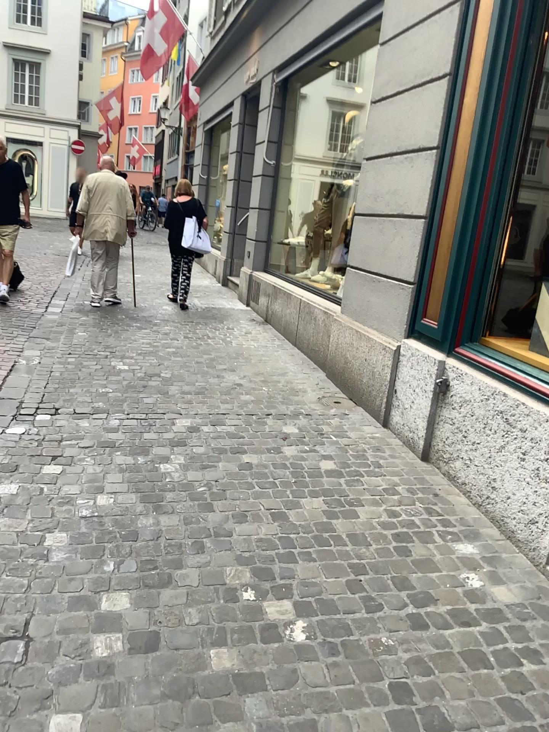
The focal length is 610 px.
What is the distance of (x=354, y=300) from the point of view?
4.71 meters

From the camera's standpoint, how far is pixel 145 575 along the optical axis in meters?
2.21

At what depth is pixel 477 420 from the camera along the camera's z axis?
3.03 meters

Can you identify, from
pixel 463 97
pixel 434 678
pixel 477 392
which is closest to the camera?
pixel 434 678

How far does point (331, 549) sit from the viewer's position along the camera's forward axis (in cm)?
250

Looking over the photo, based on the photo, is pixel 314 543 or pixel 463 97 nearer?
pixel 314 543

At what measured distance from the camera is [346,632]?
2.01 m

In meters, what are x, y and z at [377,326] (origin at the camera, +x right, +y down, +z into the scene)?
(0.74, -0.23, 4.33)

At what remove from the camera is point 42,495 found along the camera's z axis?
271 centimetres

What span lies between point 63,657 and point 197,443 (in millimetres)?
1730

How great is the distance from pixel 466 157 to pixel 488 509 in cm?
188

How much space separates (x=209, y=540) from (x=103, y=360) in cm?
271

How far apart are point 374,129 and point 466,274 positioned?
1.68 m

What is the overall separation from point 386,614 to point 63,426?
2.17 metres

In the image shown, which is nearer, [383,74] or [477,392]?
[477,392]

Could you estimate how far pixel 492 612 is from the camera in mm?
2189

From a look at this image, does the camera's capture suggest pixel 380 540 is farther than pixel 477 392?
No

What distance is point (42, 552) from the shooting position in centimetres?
229

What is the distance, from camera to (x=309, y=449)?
11.5 ft

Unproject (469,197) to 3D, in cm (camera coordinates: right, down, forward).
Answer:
(107, -88, 334)

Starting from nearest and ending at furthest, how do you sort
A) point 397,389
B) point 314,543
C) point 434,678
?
point 434,678, point 314,543, point 397,389

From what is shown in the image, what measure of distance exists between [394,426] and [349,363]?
92 centimetres

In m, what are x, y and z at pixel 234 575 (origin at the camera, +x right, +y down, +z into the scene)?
(-0.14, 0.81, 2.26)
